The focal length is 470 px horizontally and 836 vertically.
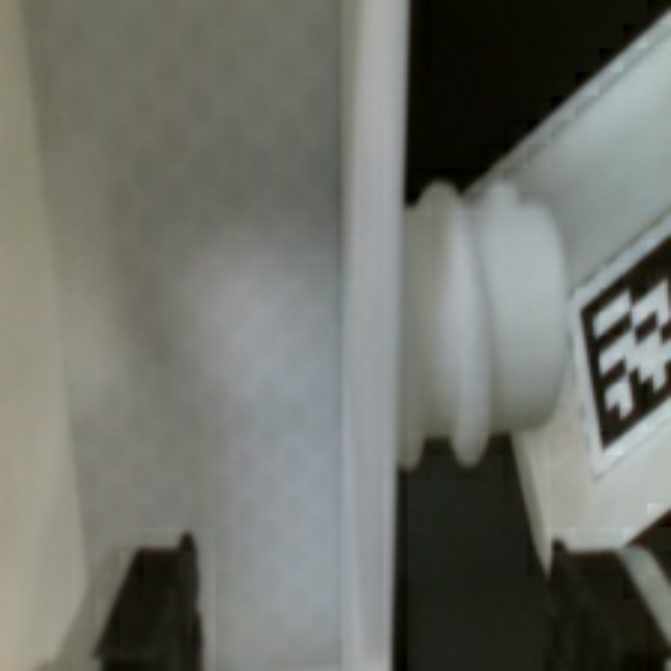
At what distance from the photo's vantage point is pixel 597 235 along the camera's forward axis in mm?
95

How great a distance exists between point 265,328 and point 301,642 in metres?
0.046

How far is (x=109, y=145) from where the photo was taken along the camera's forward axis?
0.094m

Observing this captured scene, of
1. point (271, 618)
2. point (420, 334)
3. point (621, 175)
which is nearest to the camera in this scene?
point (420, 334)

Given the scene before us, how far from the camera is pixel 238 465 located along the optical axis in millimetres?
108

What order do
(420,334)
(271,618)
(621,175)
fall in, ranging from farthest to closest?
1. (271,618)
2. (621,175)
3. (420,334)

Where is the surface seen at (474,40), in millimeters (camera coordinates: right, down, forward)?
(28, -33, 97)

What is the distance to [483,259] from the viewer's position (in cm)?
6.9

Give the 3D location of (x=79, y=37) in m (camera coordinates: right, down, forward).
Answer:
(-0.050, -0.031, 0.090)

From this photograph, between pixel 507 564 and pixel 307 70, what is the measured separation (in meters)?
0.084

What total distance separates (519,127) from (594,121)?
1.4 cm

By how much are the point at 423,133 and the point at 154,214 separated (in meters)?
0.057

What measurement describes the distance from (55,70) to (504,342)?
8.6cm

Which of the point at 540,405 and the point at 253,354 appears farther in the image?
the point at 253,354

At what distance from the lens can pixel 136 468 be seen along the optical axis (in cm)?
10.6

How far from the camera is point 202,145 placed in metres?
0.095

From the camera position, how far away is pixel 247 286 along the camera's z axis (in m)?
0.101

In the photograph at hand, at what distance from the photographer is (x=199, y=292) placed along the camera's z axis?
0.100 meters

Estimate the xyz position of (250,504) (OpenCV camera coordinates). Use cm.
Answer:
(-2.1, 2.3, 11.0)

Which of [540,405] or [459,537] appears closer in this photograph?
[540,405]

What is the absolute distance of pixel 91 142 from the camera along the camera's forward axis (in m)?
0.093

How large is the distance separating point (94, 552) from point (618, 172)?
121 mm

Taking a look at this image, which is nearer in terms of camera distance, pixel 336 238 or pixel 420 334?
pixel 420 334
